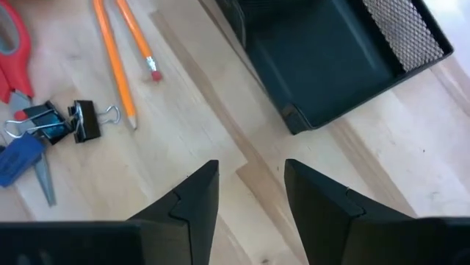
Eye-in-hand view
<question>Please report the up or down distance, in the wrist camera image, between the gripper's pointing line and the orange pencil at (116, 65). Round it.</question>
<answer>Up: 4 cm</answer>
<question>Teleop check — nudging the hand 5 cm forward, would it still be short of the binder clip at (85, 124)? (yes/no)</question>
<answer>Yes</answer>
<question>What's the lateral misalignment of the orange pencil at (116, 65) relative to the jaws? Round it.</question>
<answer>Left: 11 cm</answer>
<question>Quick one: depth of the orange pencil at (116, 65)? Round it.</question>
<answer>About 20 cm</answer>
